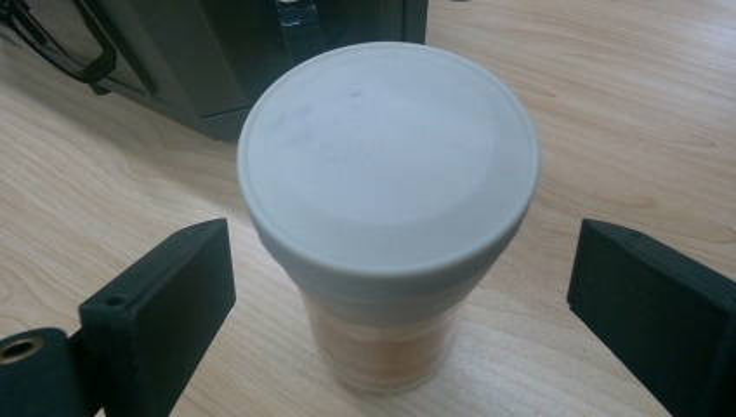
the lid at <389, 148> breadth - 5.0 centimeters
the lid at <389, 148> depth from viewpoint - 6.3 centimeters
